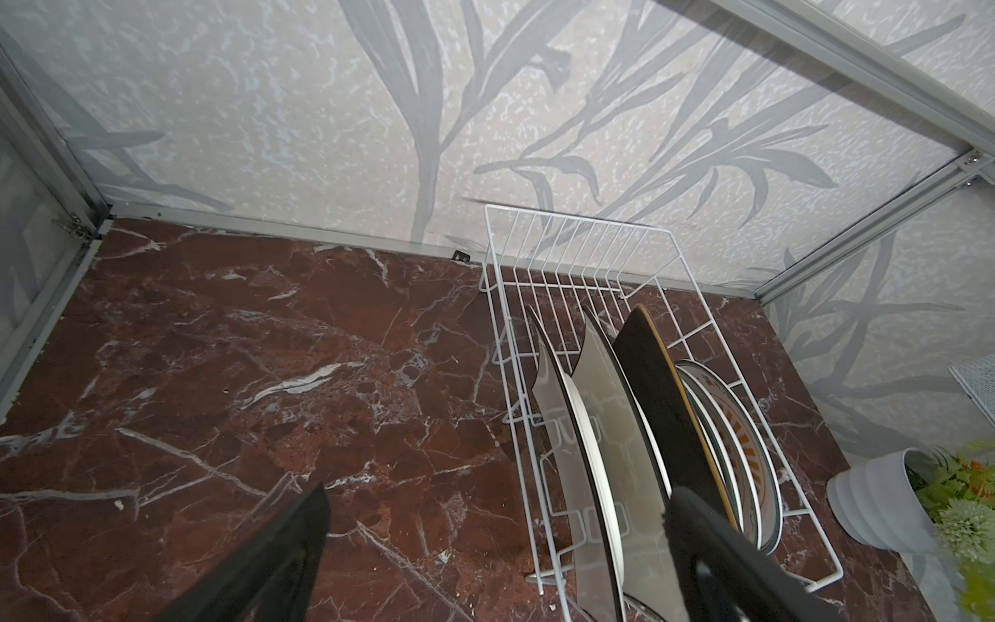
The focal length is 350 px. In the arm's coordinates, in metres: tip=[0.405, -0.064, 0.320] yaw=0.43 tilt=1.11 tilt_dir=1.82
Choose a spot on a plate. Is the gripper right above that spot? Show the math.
Plate: at (758, 456)
Going straight down, the gripper lands at: (382, 555)
Error right in the image ≈ 0.305 m
Error up in the image ≈ 0.064 m
Image right, in the arm's axes = (cos(yaw), sin(yaw)) = (cos(0.43), sin(0.43)) = (0.909, 0.417)
Image up, in the arm's axes = (-sin(yaw), cos(yaw)) = (-0.417, 0.909)
Move = error right × image right + error up × image up = 0.305 × (0.909, 0.417) + 0.064 × (-0.417, 0.909) = (0.251, 0.185) m
Target = tip + move = (0.405, -0.064) + (0.251, 0.185) = (0.656, 0.121) m
Length of the move = √(0.251² + 0.185²) = 0.312 m
Lined up (within 0.02 m)? 0.312 ≥ 0.02, so no
